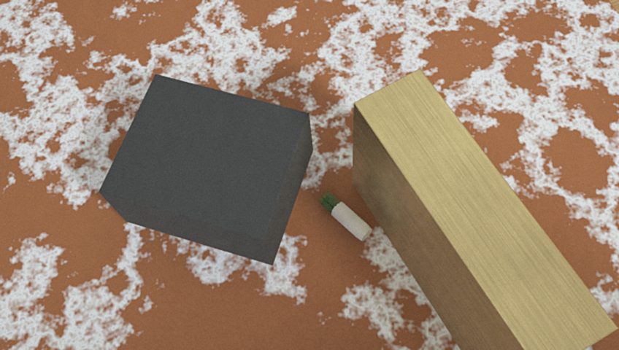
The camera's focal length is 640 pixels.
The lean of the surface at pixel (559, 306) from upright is 90°.
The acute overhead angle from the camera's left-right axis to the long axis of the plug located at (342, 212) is 45°.
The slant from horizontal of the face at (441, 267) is 90°.
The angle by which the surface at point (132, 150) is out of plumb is 90°.
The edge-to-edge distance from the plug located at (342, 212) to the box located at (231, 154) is 2.1 centimeters.
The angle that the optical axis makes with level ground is 66°.
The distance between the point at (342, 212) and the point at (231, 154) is 10.7 centimeters.
